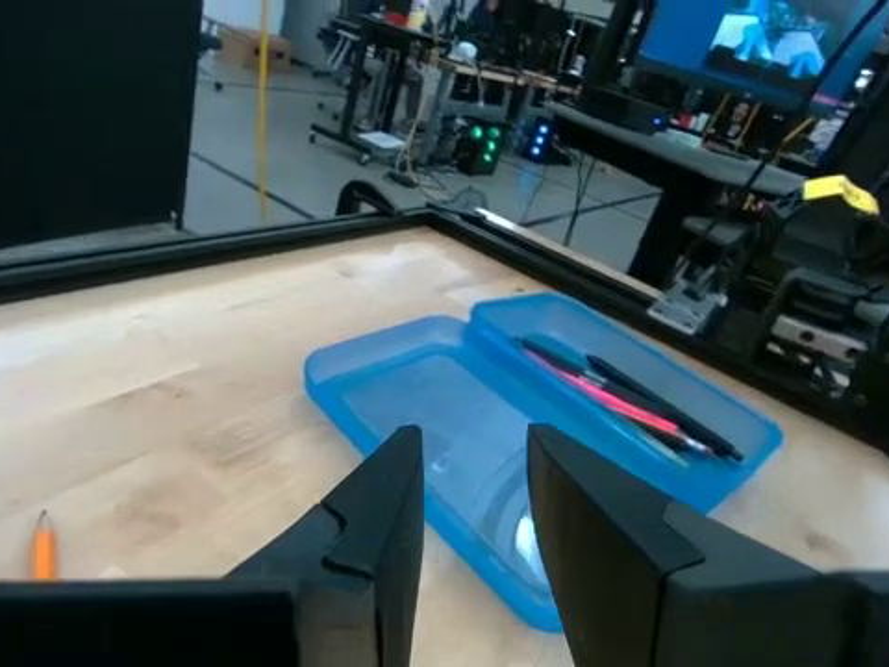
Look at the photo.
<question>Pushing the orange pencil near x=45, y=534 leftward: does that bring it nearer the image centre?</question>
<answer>no</answer>
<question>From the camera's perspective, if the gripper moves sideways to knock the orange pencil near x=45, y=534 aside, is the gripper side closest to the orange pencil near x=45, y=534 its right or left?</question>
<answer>left</answer>
